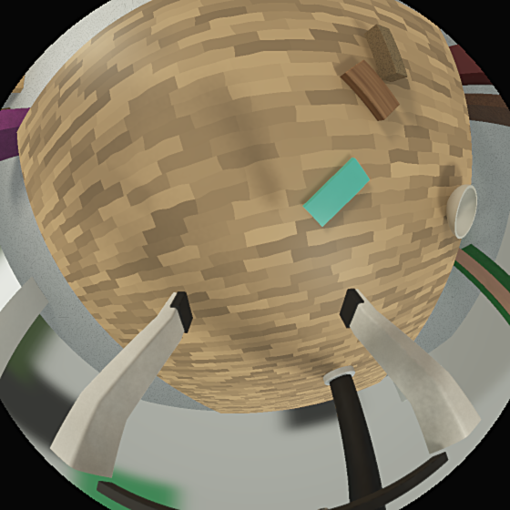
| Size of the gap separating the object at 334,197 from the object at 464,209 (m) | 0.156 |
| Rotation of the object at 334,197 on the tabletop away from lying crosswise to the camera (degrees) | 48 |
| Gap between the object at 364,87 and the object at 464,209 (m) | 0.149 |
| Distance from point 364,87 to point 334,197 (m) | 0.119 |
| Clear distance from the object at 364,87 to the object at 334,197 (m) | 0.056 |
